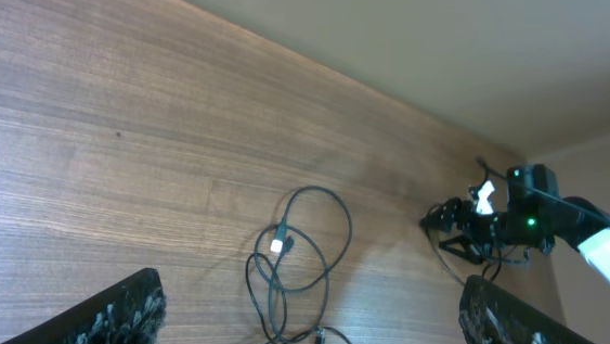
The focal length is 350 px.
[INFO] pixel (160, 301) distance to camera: 0.098 meters.
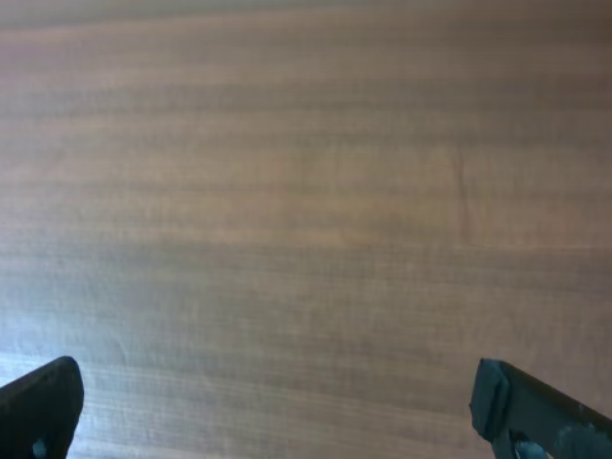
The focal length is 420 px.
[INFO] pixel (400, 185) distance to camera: 0.280 meters.
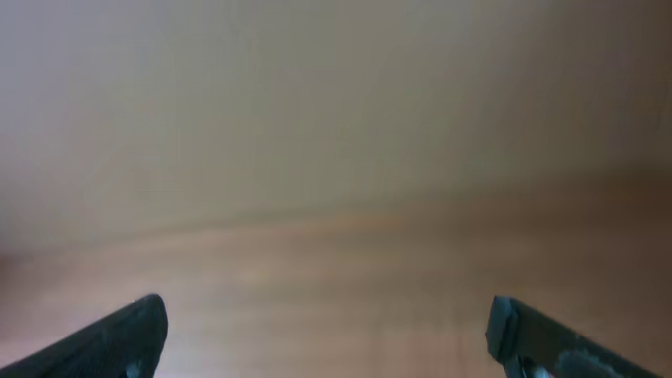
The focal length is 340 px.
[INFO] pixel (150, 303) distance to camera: 0.087 meters.
